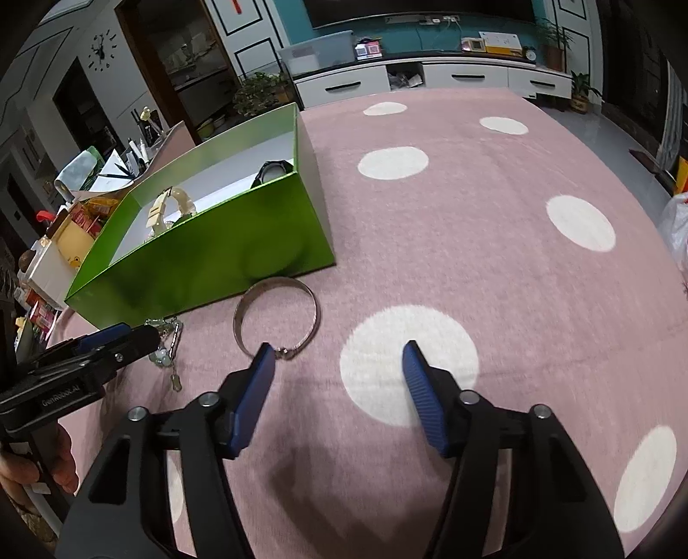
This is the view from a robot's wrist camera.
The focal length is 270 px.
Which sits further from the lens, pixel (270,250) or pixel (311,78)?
pixel (311,78)
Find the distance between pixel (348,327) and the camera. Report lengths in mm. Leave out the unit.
151
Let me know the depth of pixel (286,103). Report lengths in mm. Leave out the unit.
1556
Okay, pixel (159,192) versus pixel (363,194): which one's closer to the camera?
pixel (363,194)
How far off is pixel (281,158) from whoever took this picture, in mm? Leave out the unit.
306
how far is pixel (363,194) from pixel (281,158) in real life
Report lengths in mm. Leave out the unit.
148
